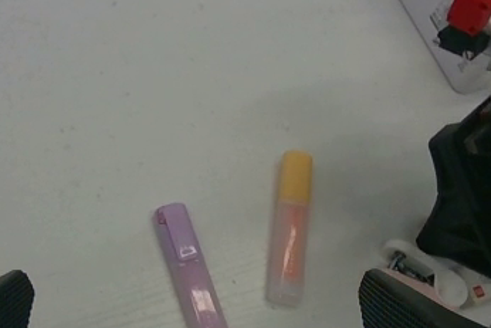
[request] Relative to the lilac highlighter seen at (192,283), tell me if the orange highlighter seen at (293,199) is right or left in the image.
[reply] Right
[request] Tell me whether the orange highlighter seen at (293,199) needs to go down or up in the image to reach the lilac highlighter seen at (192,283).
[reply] Down
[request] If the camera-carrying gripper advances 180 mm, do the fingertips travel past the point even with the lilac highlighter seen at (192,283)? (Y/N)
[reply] Y
